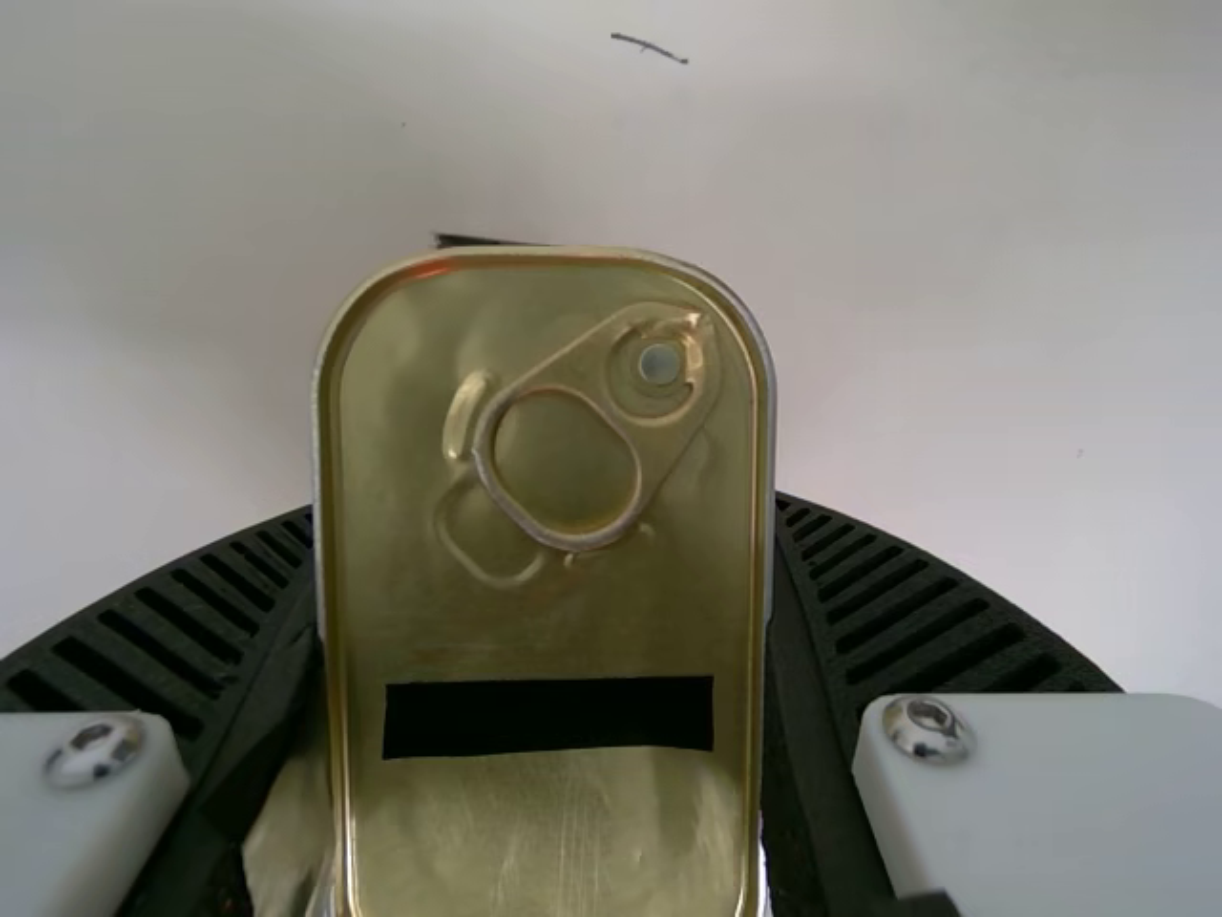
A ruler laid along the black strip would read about 41 mm.
